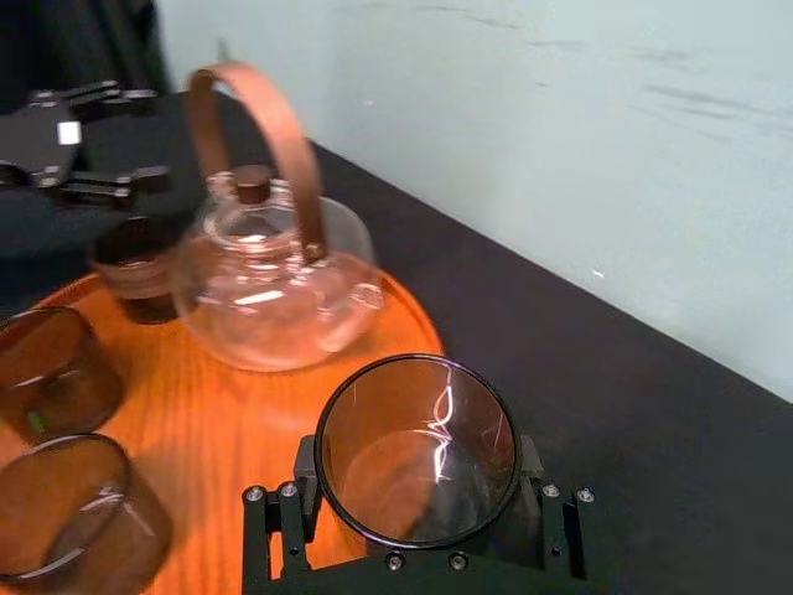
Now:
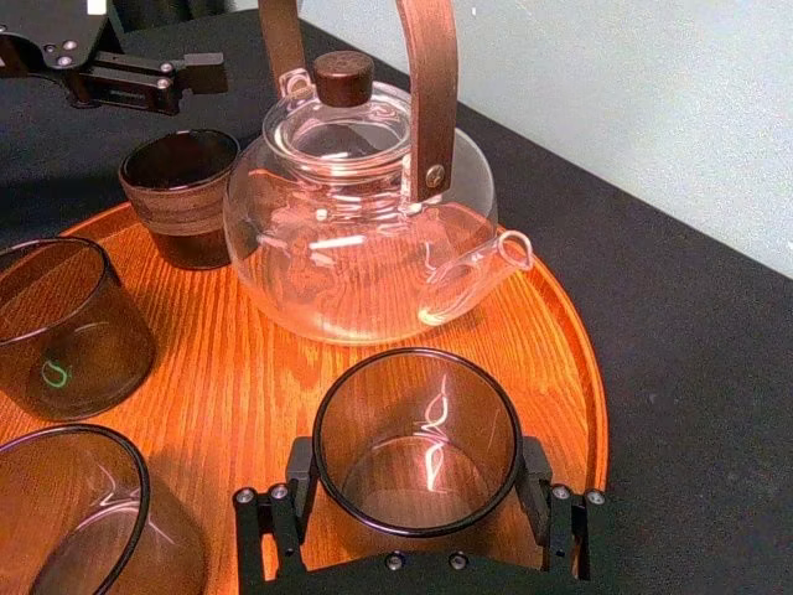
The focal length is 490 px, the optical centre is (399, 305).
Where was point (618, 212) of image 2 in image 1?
[484, 254]
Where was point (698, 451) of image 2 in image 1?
[520, 423]
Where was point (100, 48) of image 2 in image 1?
[75, 169]
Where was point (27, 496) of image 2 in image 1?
[42, 491]
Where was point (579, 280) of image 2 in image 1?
[449, 309]
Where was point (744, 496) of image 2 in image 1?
[547, 449]
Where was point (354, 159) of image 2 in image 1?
[264, 239]
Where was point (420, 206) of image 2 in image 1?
[309, 269]
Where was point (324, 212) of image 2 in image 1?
[245, 277]
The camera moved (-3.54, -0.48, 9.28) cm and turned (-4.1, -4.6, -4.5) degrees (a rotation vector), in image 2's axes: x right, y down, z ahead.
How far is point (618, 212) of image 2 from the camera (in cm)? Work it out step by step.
In image 1: (484, 254)
Lens distortion: small
With the camera's turn undone = (484, 254) rotated by (4.1, 4.6, 4.5) degrees = (531, 226)
Parallax in x = 531 − 618 = -87 px
Pixels from centre = 531 − 399 = 132 px
Depth = (focal length × move right − pixels from centre × move ahead) / parallax = (490 × (-3.54) − 132 × 9.28) / (-87) = (-1734.6 − 1224.96) / (-87) = -2959.56 / (-87) = 34.0 cm
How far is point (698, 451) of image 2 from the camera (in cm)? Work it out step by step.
In image 1: (520, 423)
Lens distortion: small
With the camera's turn undone = (520, 423) rotated by (4.1, 4.6, 4.5) degrees = (552, 399)
Parallax in x = 552 − 698 = -146 px
Pixels from centre = 552 − 399 = 153 px
Depth = (focal length × move right − pixels from centre × move ahead) / parallax = (490 × (-3.54) − 153 × 9.28) / (-146) = (-1734.6 − 1419.84) / (-146) = -3154.44 / (-146) = 21.6 cm
